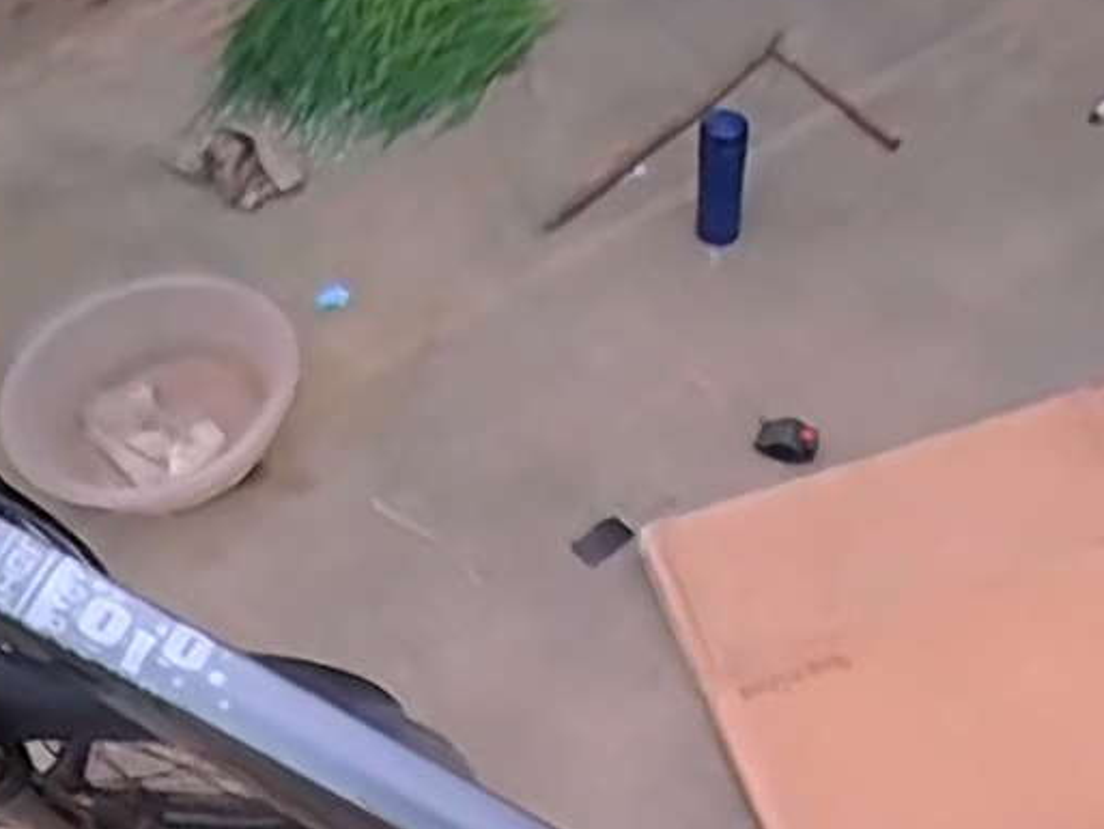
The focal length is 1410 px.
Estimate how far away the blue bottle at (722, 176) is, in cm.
179.7
